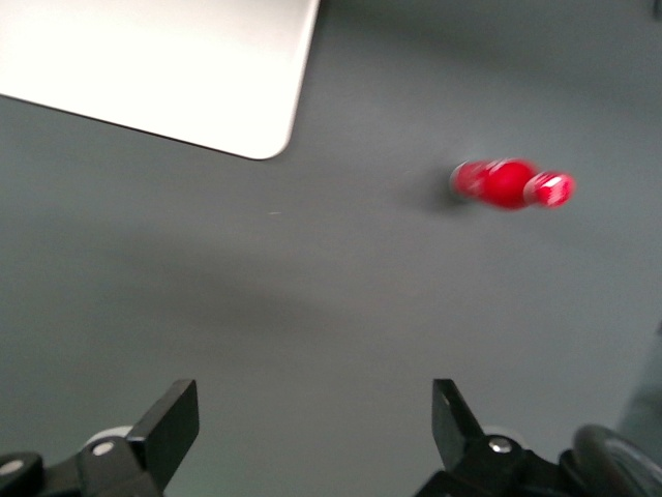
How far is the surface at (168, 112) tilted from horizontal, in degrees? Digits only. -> 1
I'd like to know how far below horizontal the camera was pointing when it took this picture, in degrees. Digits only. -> 79
